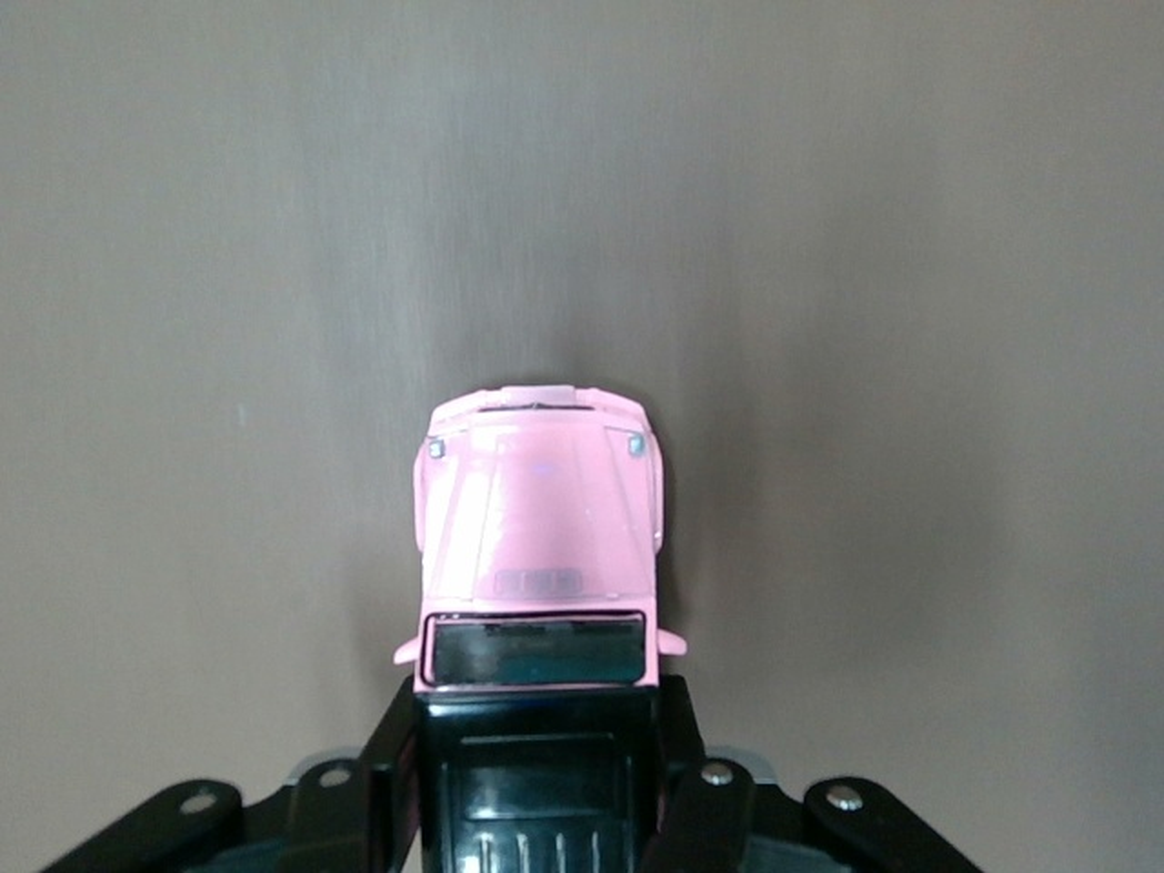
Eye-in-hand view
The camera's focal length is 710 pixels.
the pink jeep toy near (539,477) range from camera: 5.4 inches.
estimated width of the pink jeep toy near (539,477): 1.9 inches.
